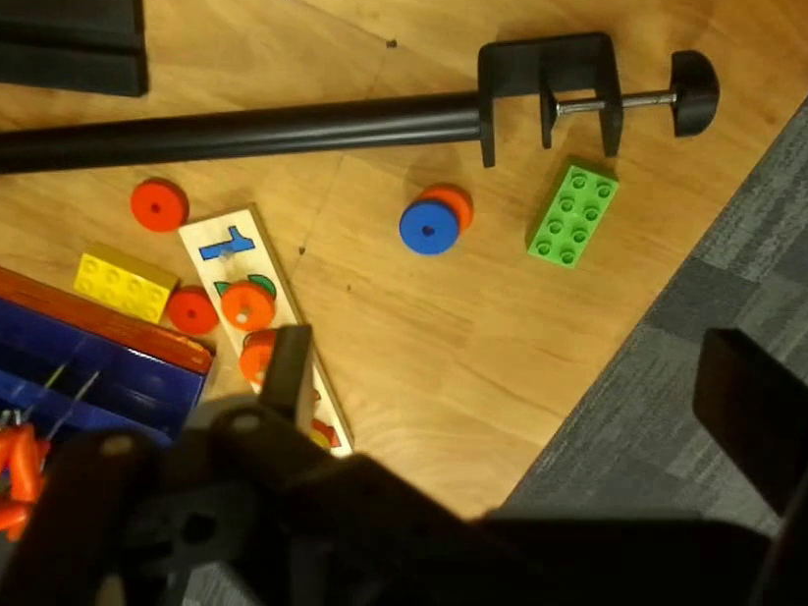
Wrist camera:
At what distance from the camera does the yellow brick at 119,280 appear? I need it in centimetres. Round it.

Its depth is about 50 centimetres.

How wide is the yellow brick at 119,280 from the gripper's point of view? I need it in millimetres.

I'd put it at 38 millimetres.

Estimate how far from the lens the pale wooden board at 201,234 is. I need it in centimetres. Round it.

I'd say 48 centimetres.

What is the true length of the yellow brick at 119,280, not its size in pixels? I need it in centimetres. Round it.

I'd guess 6 centimetres.

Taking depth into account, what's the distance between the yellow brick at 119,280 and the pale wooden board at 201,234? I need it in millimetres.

Close to 71 millimetres.

